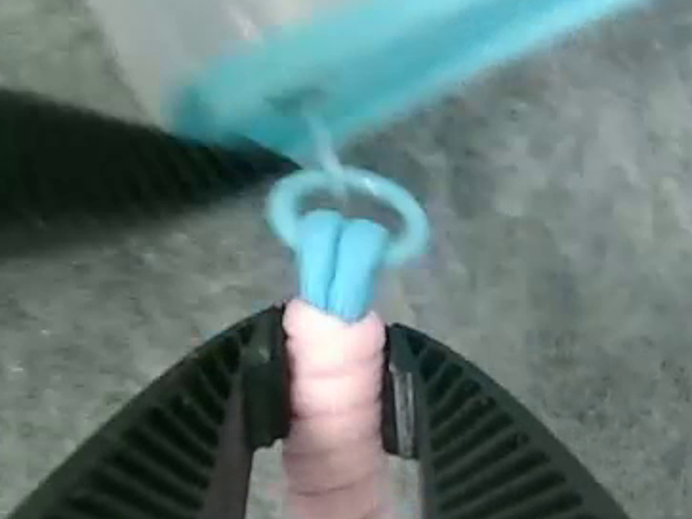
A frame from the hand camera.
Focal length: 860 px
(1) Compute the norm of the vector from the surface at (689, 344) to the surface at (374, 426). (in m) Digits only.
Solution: 0.179
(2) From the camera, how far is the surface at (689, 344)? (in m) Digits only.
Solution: 0.267
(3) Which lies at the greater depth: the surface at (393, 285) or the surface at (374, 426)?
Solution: surface at (393, 285)
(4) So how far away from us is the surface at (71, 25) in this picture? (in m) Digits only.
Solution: 0.239
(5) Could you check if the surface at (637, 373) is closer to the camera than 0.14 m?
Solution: No.
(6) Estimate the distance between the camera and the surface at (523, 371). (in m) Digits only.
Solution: 0.259
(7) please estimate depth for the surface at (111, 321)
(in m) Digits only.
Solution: 0.241
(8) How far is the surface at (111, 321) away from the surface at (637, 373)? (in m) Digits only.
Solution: 0.157
